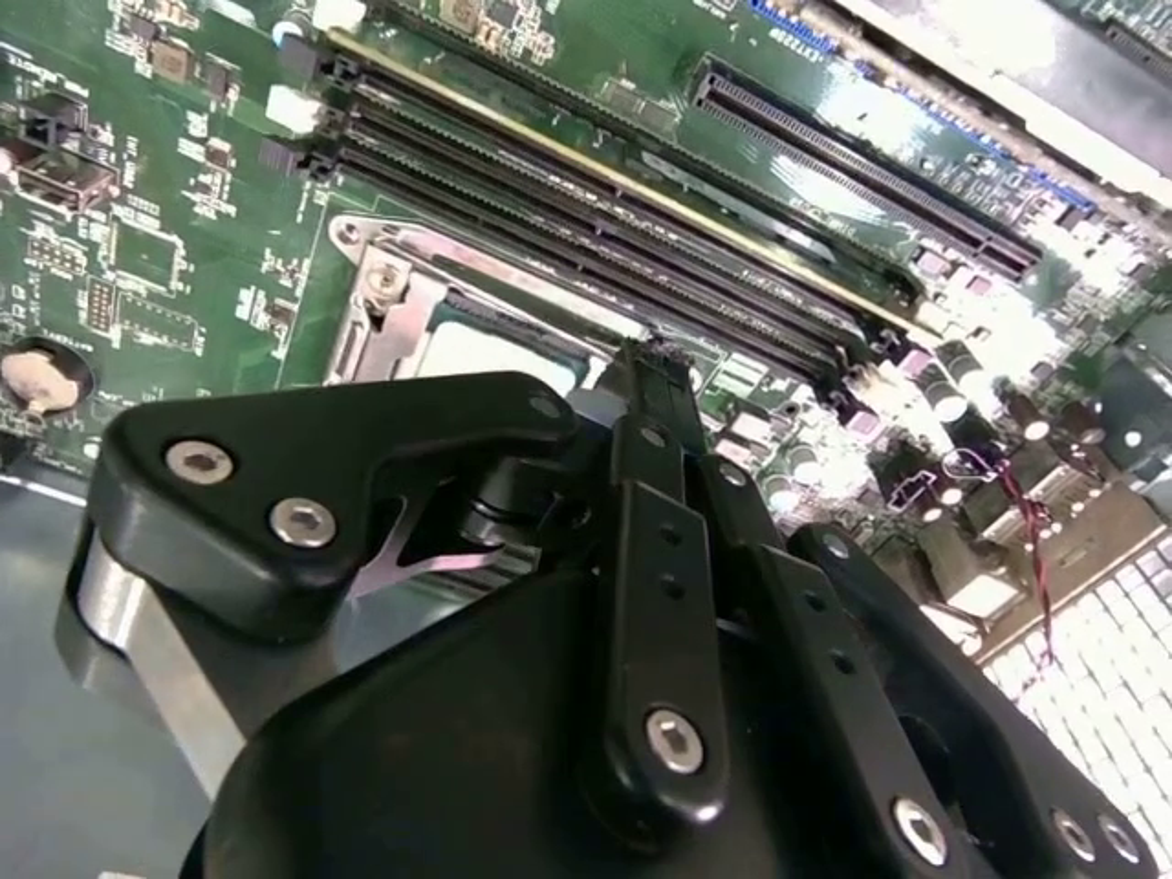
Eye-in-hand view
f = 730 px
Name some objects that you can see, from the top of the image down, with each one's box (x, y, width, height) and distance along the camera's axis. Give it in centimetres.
1. green motherboard: [0, 0, 1168, 505]; 18.3 cm
2. black PCIe slot: [694, 60, 348, 222]; 15.0 cm
3. black PCIe slot: [350, 82, 509, 262]; 18.0 cm
4. black PCIe slot: [346, 103, 511, 247]; 15.6 cm
5. black PCIe slot: [333, 143, 491, 240]; 17.6 cm
6. red wire: [1000, 465, 55, 235]; 20.4 cm

